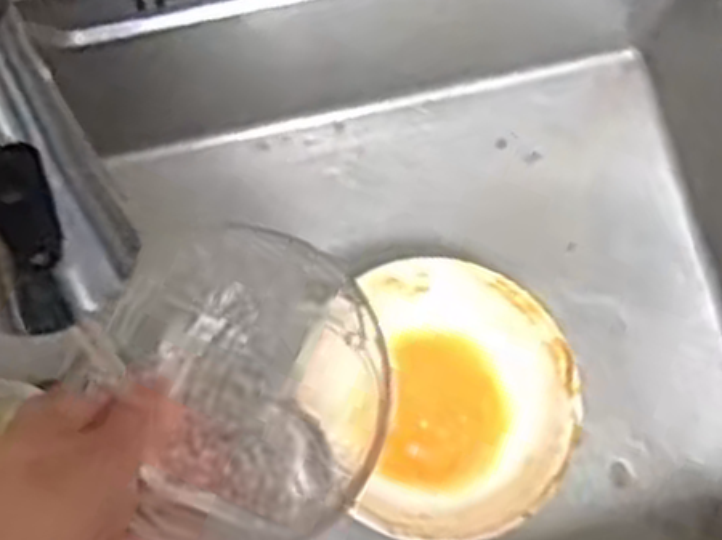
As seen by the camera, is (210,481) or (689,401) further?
(689,401)

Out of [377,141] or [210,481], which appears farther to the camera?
[377,141]

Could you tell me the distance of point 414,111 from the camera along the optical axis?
821 mm

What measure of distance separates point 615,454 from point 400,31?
11.51 inches

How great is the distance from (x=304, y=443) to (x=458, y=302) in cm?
20.0

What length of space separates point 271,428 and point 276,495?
2.8cm

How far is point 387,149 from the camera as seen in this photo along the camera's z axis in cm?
81.4

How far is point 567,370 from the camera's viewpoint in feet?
2.306

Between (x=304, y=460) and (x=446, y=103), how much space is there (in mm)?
346

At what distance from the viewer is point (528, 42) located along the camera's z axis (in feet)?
2.678

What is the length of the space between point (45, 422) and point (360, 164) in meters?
0.383

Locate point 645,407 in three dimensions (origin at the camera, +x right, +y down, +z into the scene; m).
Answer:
(0.170, 0.081, 0.772)

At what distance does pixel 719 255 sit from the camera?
768 millimetres

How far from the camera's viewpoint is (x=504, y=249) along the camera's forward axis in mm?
808

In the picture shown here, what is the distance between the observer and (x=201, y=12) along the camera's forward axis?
2.155ft

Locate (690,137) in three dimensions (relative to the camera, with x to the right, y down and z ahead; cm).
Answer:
(20.1, -8.2, 77.4)

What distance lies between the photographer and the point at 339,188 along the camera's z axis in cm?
80.7

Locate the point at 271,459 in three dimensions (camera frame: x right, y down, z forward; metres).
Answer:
(-0.038, 0.080, 0.543)

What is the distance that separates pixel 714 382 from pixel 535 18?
0.252 meters

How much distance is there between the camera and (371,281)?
2.336 feet
